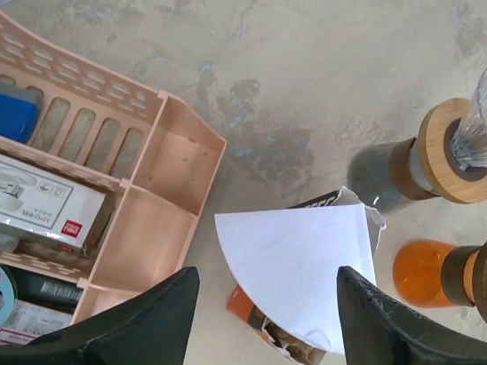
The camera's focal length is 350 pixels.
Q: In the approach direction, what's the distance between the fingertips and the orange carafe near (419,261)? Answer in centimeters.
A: About 15.8 centimeters, forward only.
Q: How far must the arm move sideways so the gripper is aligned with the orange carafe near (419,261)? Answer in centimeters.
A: Around 17.0 centimeters to the right.
